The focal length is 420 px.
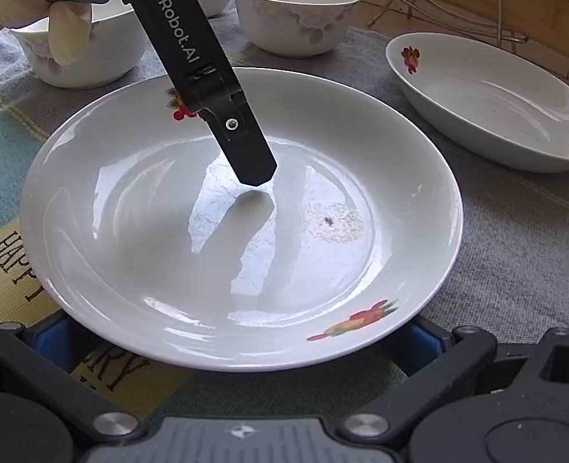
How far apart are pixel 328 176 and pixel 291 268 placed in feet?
0.181

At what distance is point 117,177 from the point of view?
0.567 ft

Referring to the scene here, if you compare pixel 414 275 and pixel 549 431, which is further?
pixel 414 275

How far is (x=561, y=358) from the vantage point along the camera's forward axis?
0.257ft

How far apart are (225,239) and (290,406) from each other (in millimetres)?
67

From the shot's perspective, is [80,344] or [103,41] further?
[103,41]

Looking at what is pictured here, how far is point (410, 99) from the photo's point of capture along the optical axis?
0.252 m

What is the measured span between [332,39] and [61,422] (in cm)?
32.3

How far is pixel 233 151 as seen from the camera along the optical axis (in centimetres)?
16.1

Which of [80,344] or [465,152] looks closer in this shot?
[80,344]

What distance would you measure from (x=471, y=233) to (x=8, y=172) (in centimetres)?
25.1

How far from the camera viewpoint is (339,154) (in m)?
0.197

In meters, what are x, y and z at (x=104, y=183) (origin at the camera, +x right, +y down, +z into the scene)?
(-0.076, -0.020, 0.168)

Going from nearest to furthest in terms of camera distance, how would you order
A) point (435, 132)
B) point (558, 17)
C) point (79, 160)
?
point (79, 160) < point (435, 132) < point (558, 17)

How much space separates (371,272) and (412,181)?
45 mm

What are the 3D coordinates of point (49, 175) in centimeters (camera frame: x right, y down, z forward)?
(-9.0, -2.1, 14.5)

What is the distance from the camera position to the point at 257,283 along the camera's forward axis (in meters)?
0.150

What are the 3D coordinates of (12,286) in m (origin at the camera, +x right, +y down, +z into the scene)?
(-0.113, 0.025, 0.152)

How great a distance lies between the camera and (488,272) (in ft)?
0.602

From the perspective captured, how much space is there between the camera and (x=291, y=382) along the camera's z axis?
0.141 meters

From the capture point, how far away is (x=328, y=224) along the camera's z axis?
0.172 m

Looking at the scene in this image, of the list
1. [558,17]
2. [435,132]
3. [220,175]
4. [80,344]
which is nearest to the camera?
[80,344]

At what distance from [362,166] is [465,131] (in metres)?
0.080
